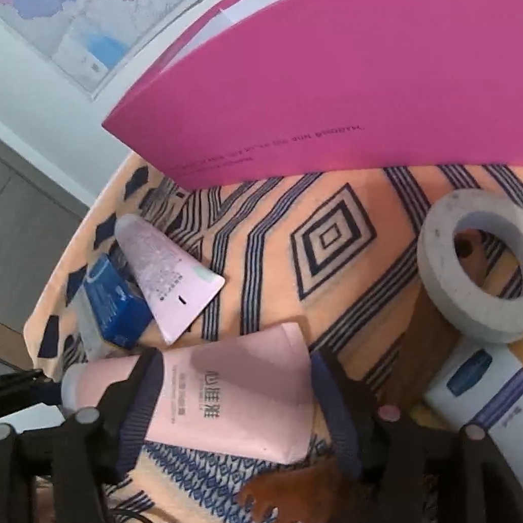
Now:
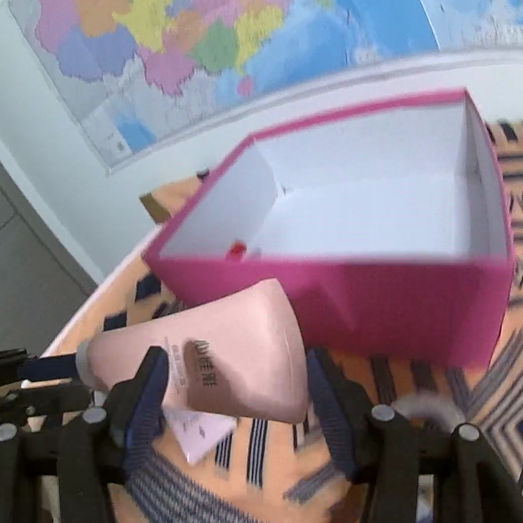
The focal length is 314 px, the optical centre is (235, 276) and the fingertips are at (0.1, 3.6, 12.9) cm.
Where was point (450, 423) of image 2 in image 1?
[513, 221]
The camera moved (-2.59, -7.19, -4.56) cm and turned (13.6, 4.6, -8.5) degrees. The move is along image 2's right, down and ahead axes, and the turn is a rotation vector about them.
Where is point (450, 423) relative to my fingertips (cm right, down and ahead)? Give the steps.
Same point in image 1: (513, 221)
Lens distortion: too large to triangulate
Estimated depth ≈ 14.0 cm
Right of the camera ≈ 13.0 cm
Down from the camera ≈ 8.8 cm
Offset = (right, down, depth) − fingertips = (13.0, 8.8, 14.0) − (0.1, 3.6, 12.9) = (12.9, 5.2, 1.1) cm
Would the fingertips close on that exact spot? no
